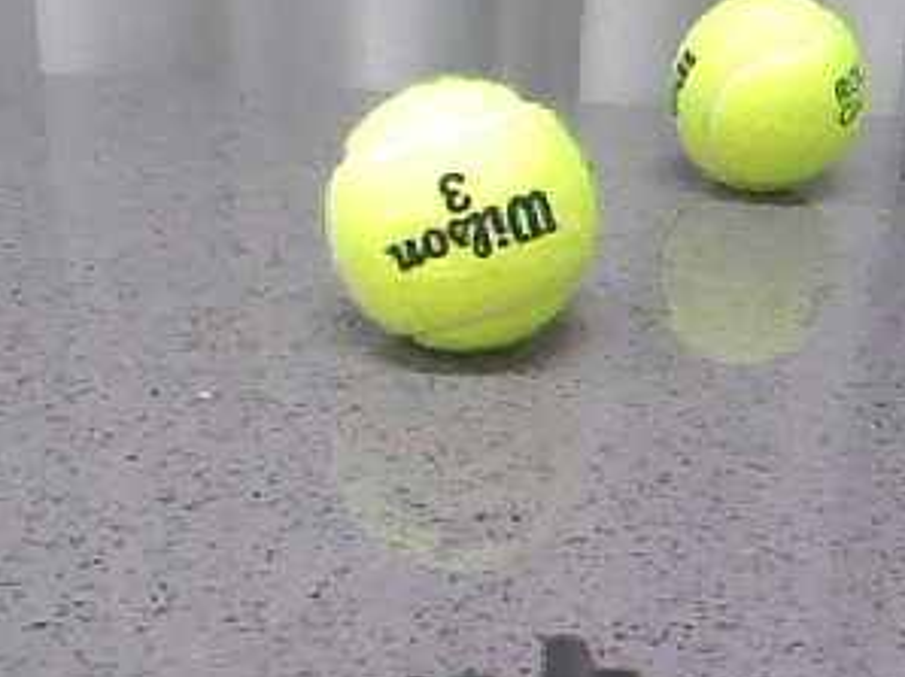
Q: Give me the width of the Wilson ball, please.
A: 6.8 cm.
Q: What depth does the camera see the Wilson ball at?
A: 36.5 cm.
